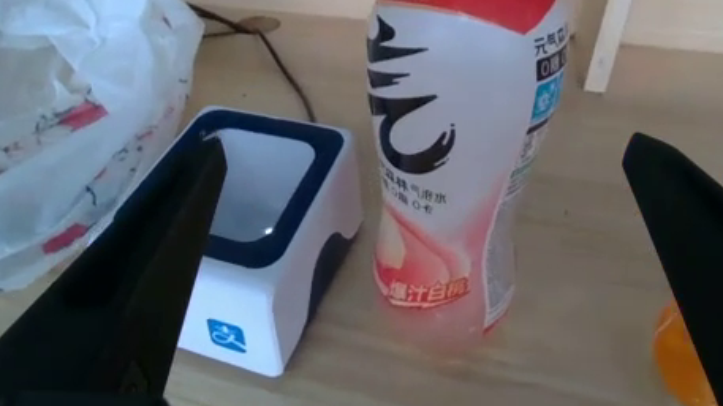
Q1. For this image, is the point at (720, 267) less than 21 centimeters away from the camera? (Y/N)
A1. Y

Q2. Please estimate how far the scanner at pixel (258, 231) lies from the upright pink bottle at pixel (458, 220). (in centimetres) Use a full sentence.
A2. As the crow flies, the scanner at pixel (258, 231) to the upright pink bottle at pixel (458, 220) is 9.6 centimeters.

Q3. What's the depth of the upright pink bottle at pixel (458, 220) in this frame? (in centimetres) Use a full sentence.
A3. The upright pink bottle at pixel (458, 220) sits 18.6 centimeters from the camera.

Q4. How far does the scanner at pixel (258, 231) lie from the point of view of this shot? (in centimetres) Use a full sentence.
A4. In this image, the depth of the scanner at pixel (258, 231) is roughly 23.8 centimeters.

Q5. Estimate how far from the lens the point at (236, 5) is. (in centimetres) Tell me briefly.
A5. The depth of the point at (236, 5) is 57.5 centimeters.

